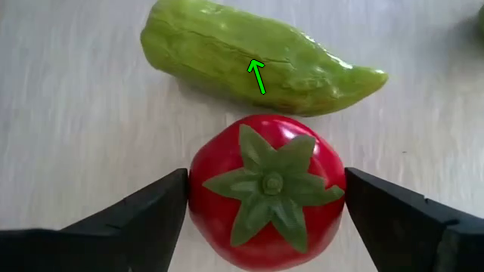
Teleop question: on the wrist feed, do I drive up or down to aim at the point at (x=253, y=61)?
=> up
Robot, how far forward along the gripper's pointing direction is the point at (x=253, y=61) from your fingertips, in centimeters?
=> 2.9
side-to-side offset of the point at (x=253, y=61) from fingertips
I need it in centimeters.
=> left: 0.7
